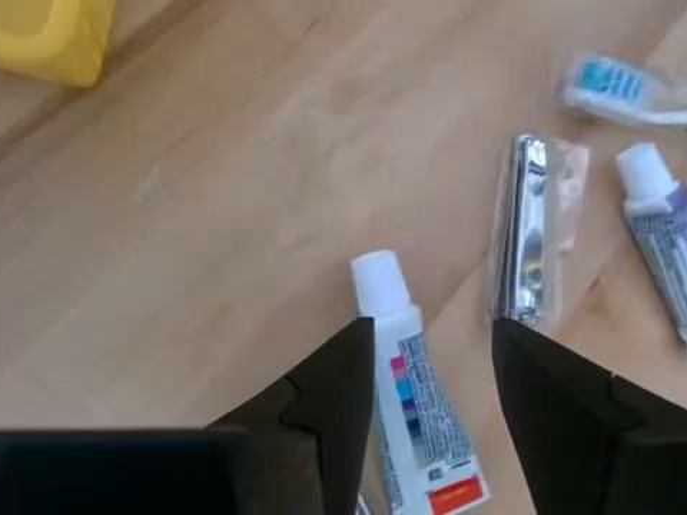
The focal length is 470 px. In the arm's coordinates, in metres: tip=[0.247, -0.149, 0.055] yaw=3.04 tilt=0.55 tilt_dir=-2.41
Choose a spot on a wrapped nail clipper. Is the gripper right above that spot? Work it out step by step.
Wrapped nail clipper: pixel (523, 228)
Going straight down, the gripper lands at: (380, 328)
Error right in the image ≈ 0.060 m
Error up in the image ≈ 0.035 m
Image right, in the arm's axes = (cos(yaw), sin(yaw)) = (cos(3.04), sin(3.04)) = (-0.995, 0.101)
Image up, in the arm's axes = (-sin(yaw), cos(yaw)) = (-0.101, -0.995)
Move = error right * image right + error up * image up = 0.060 * (-0.995, 0.101) + 0.035 * (-0.101, -0.995) = (-0.063, -0.029) m
Goal = tip + move = (0.247, -0.149) + (-0.063, -0.029) = (0.184, -0.178) m
Length of the move = sqrt((-0.063)^2 + (-0.029)^2) = 0.069 m
Lined up (within 0.02 m)? 0.069 >= 0.02, so no
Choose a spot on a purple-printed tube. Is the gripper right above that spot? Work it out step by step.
Purple-printed tube: pixel (670, 251)
Going straight down, the gripper lands at: (380, 328)
Error right in the image ≈ 0.127 m
Error up in the image ≈ 0.028 m
Image right, in the arm's axes = (cos(yaw), sin(yaw)) = (cos(3.04), sin(3.04)) = (-0.995, 0.101)
Image up, in the arm's axes = (-sin(yaw), cos(yaw)) = (-0.101, -0.995)
Move = error right * image right + error up * image up = 0.127 * (-0.995, 0.101) + 0.028 * (-0.101, -0.995) = (-0.129, -0.015) m
Goal = tip + move = (0.247, -0.149) + (-0.129, -0.015) = (0.118, -0.164) m
Length of the move = sqrt((-0.129)^2 + (-0.015)^2) = 0.130 m
Lined up (within 0.02 m)? 0.130 >= 0.02, so no
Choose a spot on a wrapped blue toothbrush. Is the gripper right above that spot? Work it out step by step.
Wrapped blue toothbrush: pixel (684, 106)
Going straight down, the gripper lands at: (380, 328)
Error right in the image ≈ 0.153 m
Error up in the image ≈ 0.097 m
Image right, in the arm's axes = (cos(yaw), sin(yaw)) = (cos(3.04), sin(3.04)) = (-0.995, 0.101)
Image up, in the arm's axes = (-sin(yaw), cos(yaw)) = (-0.101, -0.995)
Move = error right * image right + error up * image up = 0.153 * (-0.995, 0.101) + 0.097 * (-0.101, -0.995) = (-0.162, -0.081) m
Goal = tip + move = (0.247, -0.149) + (-0.162, -0.081) = (0.085, -0.230) m
Length of the move = sqrt((-0.162)^2 + (-0.081)^2) = 0.181 m
Lined up (within 0.02 m)? 0.181 >= 0.02, so no
